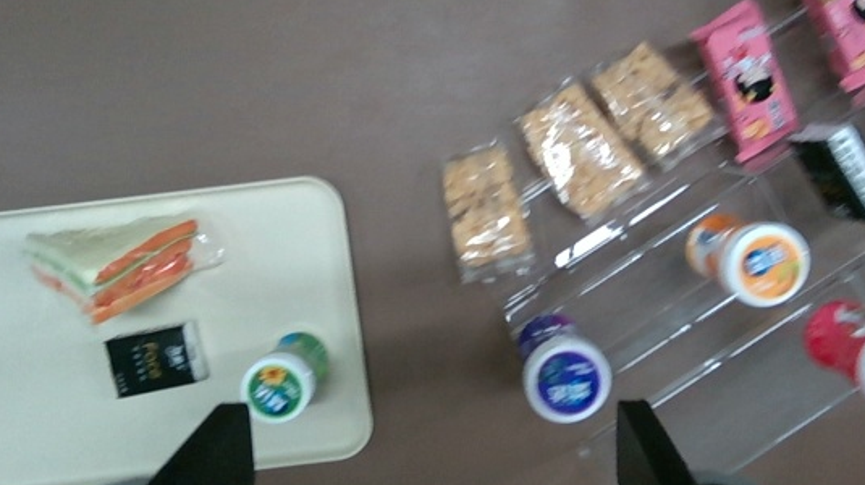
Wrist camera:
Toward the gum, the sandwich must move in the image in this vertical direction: down.
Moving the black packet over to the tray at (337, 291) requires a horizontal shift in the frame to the right.
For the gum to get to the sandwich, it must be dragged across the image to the left.
